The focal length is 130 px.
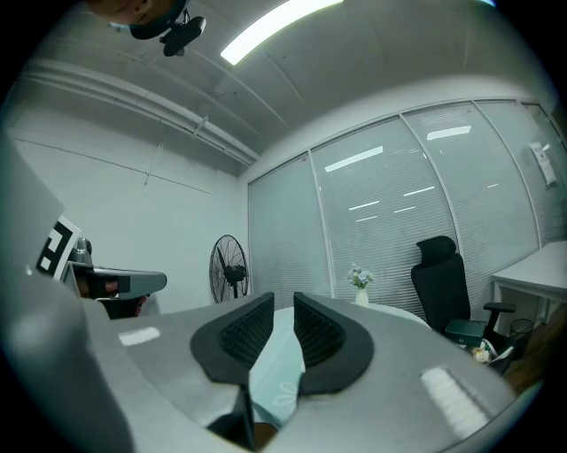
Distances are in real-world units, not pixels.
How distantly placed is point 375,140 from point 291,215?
1198mm

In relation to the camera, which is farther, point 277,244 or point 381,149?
point 277,244

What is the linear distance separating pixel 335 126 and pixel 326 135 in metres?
0.16

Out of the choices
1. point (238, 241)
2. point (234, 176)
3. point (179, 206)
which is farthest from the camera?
point (234, 176)

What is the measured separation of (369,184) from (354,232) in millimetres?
458

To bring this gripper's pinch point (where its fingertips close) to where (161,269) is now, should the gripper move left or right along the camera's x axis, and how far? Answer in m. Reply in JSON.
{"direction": "left", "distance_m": 1.292}

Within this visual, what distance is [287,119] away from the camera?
1.82m

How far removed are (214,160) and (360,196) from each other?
7.390 ft

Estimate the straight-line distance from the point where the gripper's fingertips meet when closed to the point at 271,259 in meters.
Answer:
1.51

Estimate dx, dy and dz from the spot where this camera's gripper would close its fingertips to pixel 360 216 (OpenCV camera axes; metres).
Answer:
(0.683, -0.147, 0.965)

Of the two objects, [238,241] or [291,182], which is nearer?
[291,182]

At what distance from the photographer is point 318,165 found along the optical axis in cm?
139.3

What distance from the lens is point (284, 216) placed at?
156.1 centimetres

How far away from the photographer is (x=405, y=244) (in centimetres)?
82.1

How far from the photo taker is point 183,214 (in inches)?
57.41

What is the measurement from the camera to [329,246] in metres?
1.19

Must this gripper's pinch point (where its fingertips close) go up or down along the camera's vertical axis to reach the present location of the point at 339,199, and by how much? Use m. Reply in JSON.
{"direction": "up", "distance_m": 0.315}

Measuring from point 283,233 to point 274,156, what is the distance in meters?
1.17

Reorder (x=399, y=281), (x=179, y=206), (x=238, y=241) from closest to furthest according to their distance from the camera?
(x=399, y=281)
(x=179, y=206)
(x=238, y=241)

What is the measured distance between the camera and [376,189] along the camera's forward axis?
3.306 ft

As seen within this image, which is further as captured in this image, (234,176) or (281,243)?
(234,176)

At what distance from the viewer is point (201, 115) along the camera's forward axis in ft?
5.66

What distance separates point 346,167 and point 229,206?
1718 millimetres

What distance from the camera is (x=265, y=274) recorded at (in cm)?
159.4

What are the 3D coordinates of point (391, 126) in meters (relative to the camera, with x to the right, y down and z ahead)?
(1.106, -1.033, 0.943)

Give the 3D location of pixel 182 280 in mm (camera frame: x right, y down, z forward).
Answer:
(-1136, 606, 1262)

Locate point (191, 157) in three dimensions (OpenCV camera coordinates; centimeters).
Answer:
(-139.4, -107.8, 168.7)
